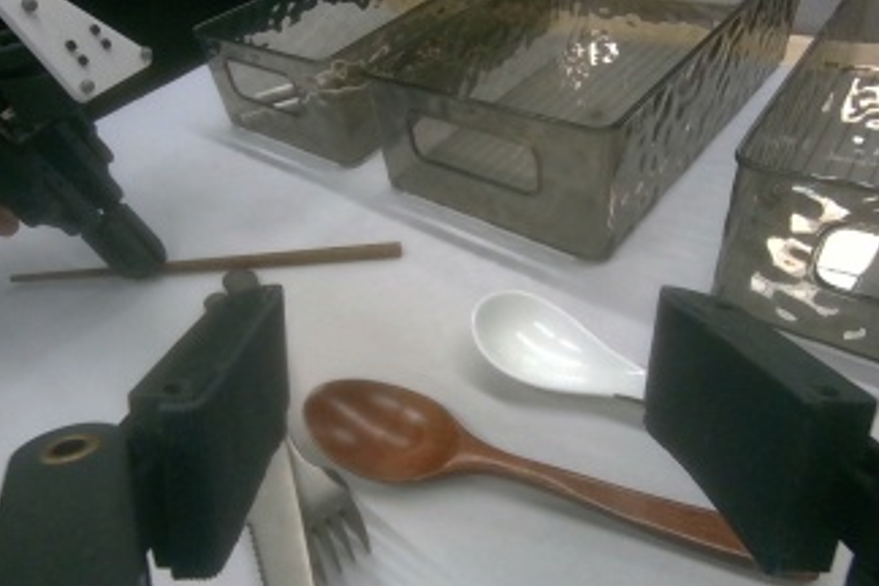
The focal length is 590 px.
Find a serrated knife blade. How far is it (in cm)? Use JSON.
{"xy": [272, 519], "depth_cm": 20.7}
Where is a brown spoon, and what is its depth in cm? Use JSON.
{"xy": [383, 432], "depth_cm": 22.4}
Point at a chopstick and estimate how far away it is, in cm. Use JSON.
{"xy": [389, 248], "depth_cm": 32.7}
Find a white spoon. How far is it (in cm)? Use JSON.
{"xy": [535, 343], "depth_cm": 25.1}
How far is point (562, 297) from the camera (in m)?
0.284
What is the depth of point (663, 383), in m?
0.099
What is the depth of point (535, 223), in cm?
30.5
